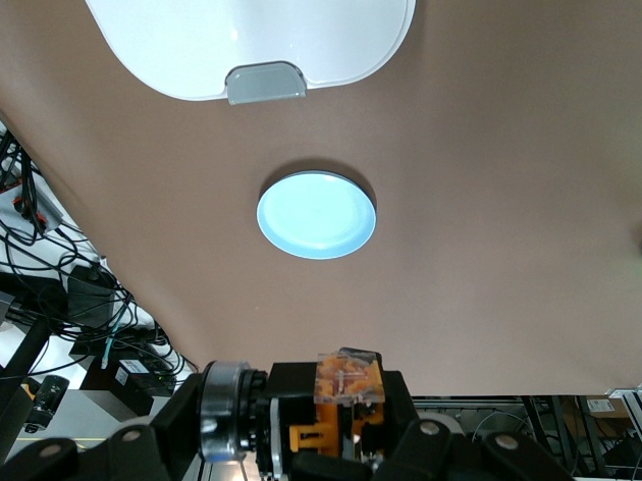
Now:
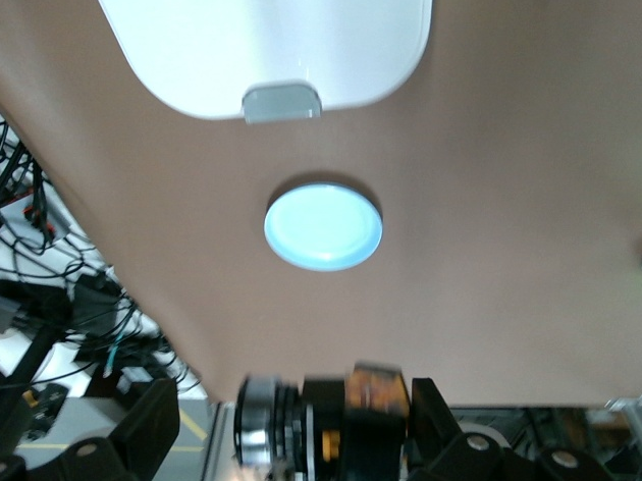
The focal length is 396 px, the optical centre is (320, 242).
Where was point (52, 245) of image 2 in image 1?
[43, 236]
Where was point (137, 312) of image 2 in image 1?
[132, 303]
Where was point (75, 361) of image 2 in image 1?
[72, 353]
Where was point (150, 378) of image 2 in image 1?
[148, 370]
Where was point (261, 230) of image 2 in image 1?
[254, 220]
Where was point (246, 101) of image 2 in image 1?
[228, 80]
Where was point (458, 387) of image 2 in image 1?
[456, 378]
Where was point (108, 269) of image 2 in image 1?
[102, 261]
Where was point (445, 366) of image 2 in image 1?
[443, 356]
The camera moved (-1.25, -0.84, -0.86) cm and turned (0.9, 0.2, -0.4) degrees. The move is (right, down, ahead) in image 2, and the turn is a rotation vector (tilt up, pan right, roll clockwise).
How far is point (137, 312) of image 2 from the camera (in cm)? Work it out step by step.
Match in image 1: (132, 303)
Lens distortion: small
Without the rotation = (132, 303) rotated by (-0.9, -0.2, 0.4) degrees = (129, 308)
Disparity in x = 129 − 137 = -8 px, too small to triangulate
Depth ≈ 89.3 cm
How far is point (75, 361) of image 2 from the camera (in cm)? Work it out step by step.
Match in image 1: (72, 353)
Lens distortion: small
Without the rotation = (72, 353) rotated by (-0.9, -0.2, 0.4) degrees = (68, 358)
Disparity in x = 68 − 75 = -7 px, too small to triangulate
Depth ≈ 101.5 cm
